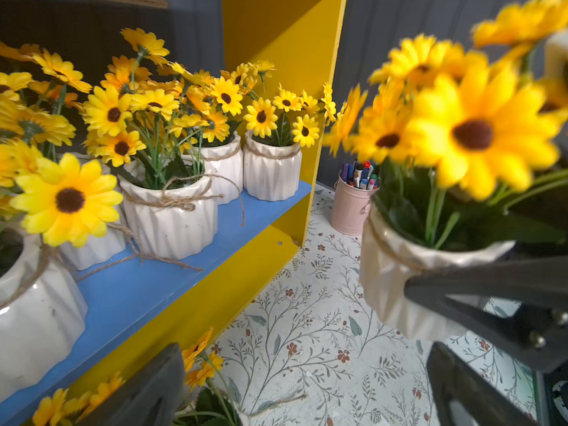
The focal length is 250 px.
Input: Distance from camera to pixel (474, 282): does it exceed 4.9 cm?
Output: Yes
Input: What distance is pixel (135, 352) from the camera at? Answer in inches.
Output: 13.3 in
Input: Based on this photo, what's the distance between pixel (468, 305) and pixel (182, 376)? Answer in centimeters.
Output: 13.9 cm
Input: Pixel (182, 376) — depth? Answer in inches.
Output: 3.8 in
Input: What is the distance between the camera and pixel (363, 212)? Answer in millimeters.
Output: 520 mm
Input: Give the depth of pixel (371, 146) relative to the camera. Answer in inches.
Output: 4.5 in
